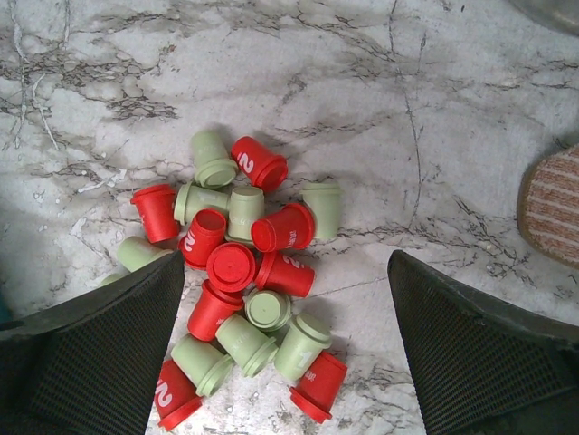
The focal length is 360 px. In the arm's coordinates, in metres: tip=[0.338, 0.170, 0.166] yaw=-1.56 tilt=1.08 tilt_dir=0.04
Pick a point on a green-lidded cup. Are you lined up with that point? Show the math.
Green-lidded cup: at (205, 366)
Where the gripper would land if it went straight down: (292, 276)
Error right in the image ≈ -0.066 m
Error up in the image ≈ -0.066 m
Image right, in the arm's axes = (cos(yaw), sin(yaw)) = (cos(-1.56), sin(-1.56)) = (0.011, -1.000)
Image up, in the arm's axes = (-sin(yaw), cos(yaw)) = (1.000, 0.011)
Move = error right · image right + error up · image up = -0.066 · (0.011, -1.000) + (-0.066) · (1.000, 0.011) = (-0.067, 0.065) m
New position = tip + move = (0.338, 0.170) + (-0.067, 0.065) = (0.271, 0.235) m
Distance to move = √((-0.067)² + 0.065²) = 0.093 m
Lined up (within 0.02 m)? 0.093 ≥ 0.02, so no
